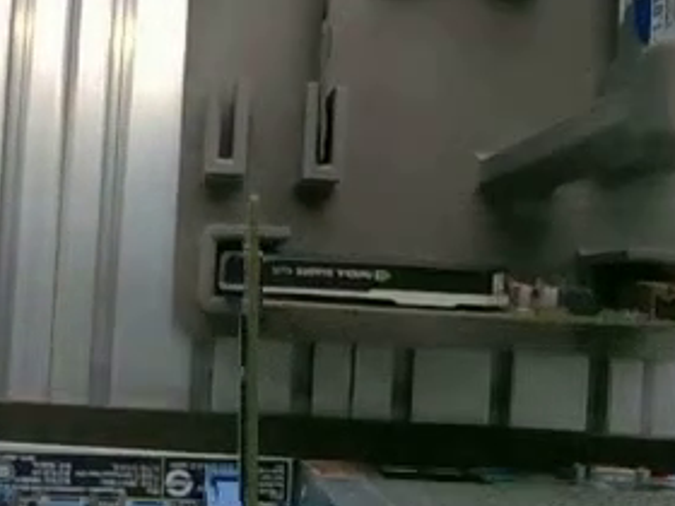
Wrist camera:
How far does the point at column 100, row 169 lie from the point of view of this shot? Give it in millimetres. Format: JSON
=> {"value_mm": 365}
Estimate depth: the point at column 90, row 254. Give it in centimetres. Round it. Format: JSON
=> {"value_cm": 36}
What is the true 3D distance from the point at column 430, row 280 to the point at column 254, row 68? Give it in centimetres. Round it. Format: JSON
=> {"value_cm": 12}
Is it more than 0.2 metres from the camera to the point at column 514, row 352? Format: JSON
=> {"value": true}
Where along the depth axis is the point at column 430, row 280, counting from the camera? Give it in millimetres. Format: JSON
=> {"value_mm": 303}
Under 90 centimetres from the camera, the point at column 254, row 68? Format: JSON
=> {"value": true}
